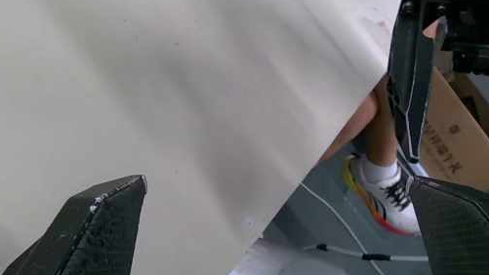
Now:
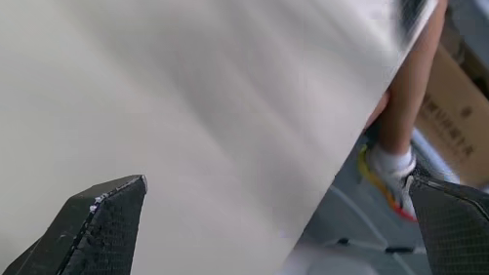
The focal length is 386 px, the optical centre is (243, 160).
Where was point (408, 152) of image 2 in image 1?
[394, 164]
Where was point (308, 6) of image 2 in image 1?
[295, 4]
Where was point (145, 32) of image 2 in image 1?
[118, 10]
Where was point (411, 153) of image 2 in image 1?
[397, 165]
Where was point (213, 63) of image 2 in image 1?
[187, 48]
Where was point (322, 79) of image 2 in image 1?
[302, 76]
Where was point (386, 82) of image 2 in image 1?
[368, 86]
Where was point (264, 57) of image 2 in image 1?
[243, 48]
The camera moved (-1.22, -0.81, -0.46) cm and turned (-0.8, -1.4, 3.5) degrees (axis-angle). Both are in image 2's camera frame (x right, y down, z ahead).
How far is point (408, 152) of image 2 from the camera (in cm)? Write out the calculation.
In image 1: (394, 164)
Lens distortion: small
With the camera's turn undone = (394, 164) rotated by (0.8, 1.4, -3.5) degrees = (405, 149)
Parallax in x = 405 - 408 = -3 px, too small to triangulate
Estimated depth ≈ 100.7 cm
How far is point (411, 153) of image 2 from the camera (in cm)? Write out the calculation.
In image 1: (397, 165)
Lens distortion: small
With the camera's turn undone = (397, 165) rotated by (0.8, 1.4, -3.5) degrees = (408, 150)
Parallax in x = 408 - 411 = -3 px, too small to triangulate
Estimated depth ≈ 102.0 cm
